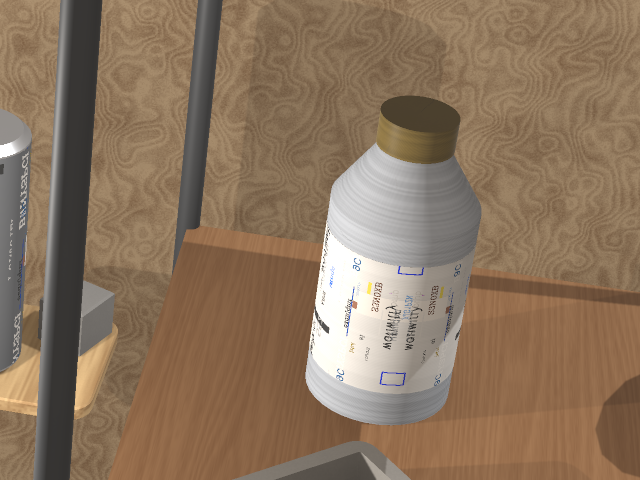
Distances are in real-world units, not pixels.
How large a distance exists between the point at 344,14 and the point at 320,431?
666mm

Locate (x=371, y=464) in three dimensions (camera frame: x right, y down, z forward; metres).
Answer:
(0.019, 0.082, 0.709)

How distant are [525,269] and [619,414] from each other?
714 millimetres

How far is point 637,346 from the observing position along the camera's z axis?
826mm

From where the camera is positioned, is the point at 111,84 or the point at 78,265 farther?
the point at 111,84

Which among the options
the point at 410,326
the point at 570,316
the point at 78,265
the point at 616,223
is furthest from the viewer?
the point at 616,223

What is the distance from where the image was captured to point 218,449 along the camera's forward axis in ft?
2.39

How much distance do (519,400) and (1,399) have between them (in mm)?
313

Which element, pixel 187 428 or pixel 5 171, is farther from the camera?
pixel 5 171

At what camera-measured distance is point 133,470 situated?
0.71m

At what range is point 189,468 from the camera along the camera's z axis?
0.71m

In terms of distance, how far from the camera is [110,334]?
3.412 ft

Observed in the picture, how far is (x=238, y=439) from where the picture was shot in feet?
2.41

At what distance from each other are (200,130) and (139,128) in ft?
1.86

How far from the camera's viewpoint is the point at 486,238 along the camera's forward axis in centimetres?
147.4

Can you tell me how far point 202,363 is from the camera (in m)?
0.78

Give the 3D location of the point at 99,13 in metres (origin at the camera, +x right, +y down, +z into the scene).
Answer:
(-0.055, -0.057, 0.483)
